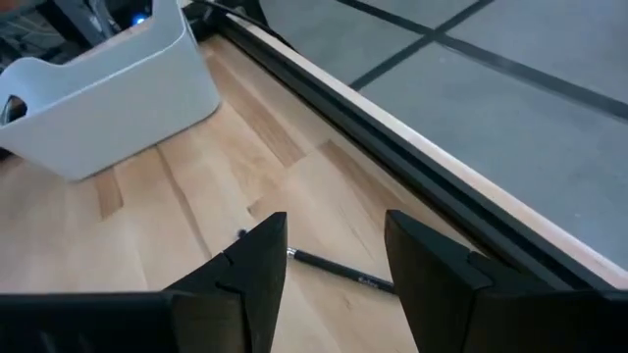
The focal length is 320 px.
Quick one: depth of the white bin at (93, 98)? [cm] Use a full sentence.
The range from the camera to the white bin at (93, 98) is 26.4 cm.
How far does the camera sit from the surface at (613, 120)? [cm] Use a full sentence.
From the viewpoint of this photo, the surface at (613, 120) is 113.9 cm away.
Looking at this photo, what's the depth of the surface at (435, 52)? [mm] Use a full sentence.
Measured from the camera, the surface at (435, 52) is 1615 mm away.
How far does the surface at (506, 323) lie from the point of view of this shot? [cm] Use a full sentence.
From where the picture was taken, the surface at (506, 323) is about 5.0 cm away.
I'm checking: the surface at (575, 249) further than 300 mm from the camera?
no
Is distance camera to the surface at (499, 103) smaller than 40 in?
no
